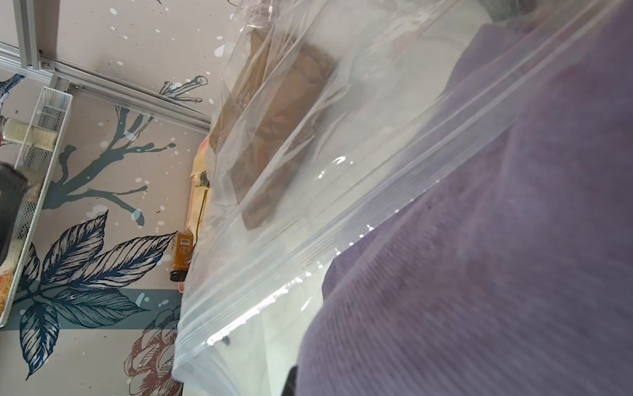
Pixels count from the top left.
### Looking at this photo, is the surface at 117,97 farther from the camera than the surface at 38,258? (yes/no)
yes

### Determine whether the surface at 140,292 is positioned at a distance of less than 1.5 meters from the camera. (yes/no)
yes

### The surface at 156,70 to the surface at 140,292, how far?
Close to 0.516 meters.

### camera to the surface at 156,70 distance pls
It's about 0.823 meters away.

